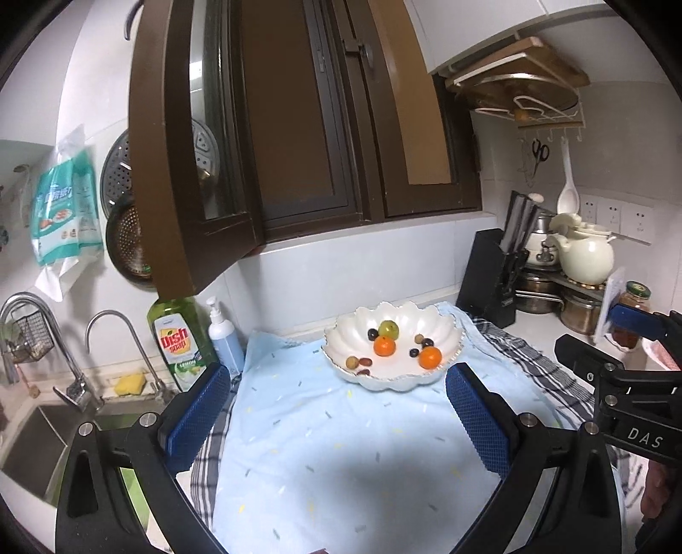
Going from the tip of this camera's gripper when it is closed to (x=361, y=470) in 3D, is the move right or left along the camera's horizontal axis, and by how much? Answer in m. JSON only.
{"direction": "right", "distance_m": 0.033}

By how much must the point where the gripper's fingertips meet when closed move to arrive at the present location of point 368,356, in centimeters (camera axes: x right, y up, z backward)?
(6.6, -10.7, -41.5)

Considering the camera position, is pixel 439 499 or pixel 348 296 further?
pixel 348 296

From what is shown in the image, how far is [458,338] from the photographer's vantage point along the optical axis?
0.468 m

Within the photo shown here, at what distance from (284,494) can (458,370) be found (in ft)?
1.029

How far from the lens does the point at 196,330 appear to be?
1.504 feet

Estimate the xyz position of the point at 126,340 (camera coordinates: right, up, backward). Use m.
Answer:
(-0.550, -0.133, -0.509)

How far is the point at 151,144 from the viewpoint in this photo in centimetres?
20.0

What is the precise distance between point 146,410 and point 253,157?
2.275 ft

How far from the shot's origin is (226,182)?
44.8cm

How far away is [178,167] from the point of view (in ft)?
0.761

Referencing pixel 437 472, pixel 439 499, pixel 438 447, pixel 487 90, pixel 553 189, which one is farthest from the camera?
pixel 553 189

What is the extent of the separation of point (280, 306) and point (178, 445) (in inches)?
21.12

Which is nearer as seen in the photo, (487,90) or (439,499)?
(439,499)

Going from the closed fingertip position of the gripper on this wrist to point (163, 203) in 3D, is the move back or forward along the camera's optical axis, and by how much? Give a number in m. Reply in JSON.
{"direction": "forward", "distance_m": 0.095}

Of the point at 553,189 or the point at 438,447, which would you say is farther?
the point at 553,189

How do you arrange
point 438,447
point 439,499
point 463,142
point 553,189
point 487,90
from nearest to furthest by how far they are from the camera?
1. point 439,499
2. point 438,447
3. point 487,90
4. point 553,189
5. point 463,142

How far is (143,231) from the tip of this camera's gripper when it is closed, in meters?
0.264

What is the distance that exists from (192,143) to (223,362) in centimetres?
43.7

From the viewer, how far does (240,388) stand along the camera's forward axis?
1.600 ft

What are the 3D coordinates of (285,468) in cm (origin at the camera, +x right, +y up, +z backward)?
(-7.6, -25.8, -30.8)

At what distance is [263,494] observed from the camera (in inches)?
10.41

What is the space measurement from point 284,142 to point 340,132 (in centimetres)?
15.7

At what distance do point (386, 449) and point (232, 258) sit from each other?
1.214 feet

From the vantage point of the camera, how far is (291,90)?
0.568 metres

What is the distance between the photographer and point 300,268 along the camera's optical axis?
1.895 ft

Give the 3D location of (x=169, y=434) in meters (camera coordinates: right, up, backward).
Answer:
(-0.054, -0.046, -0.062)
